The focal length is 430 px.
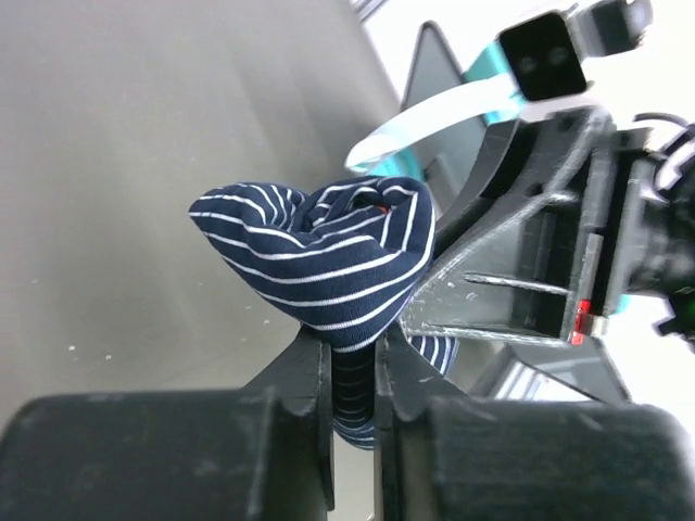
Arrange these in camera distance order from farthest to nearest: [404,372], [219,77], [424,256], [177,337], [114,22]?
[219,77] > [114,22] > [177,337] > [424,256] > [404,372]

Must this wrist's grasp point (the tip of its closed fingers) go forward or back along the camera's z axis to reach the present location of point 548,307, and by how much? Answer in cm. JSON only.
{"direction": "forward", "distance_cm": 2.9}

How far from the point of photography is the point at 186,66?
16.14 inches

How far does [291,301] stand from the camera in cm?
10.6

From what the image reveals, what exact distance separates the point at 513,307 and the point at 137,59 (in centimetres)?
37.6

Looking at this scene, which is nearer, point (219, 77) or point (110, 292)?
point (110, 292)

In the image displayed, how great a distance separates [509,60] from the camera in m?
0.22

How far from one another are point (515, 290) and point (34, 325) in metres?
0.26

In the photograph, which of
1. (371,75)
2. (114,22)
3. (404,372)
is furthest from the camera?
(371,75)

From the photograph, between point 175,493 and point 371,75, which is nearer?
point 175,493

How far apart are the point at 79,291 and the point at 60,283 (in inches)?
0.45

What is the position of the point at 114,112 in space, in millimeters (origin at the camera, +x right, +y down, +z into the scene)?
(-189, -118, 332)

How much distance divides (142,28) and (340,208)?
37.8 cm

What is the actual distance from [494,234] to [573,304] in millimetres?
44

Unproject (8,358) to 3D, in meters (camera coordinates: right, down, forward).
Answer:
(-0.187, 0.053, 0.227)

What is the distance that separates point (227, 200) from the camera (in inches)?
4.81

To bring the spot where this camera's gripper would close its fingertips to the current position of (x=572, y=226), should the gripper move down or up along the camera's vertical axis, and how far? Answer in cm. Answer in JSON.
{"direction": "up", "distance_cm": 3.3}

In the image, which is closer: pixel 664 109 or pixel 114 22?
pixel 114 22

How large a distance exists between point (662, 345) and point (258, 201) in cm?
75.0

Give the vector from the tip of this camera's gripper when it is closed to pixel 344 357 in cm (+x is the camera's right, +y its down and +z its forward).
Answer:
(-0.3, 0.5, -4.1)

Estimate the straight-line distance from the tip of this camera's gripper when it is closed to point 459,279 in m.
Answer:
0.04

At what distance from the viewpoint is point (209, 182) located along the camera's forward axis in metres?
0.38

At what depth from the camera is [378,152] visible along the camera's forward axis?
0.40m

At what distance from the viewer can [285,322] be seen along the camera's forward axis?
0.38 meters

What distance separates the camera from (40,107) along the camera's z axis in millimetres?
291

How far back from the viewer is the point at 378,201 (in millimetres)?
125

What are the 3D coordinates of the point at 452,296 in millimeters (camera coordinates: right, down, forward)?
(38, 14, 161)
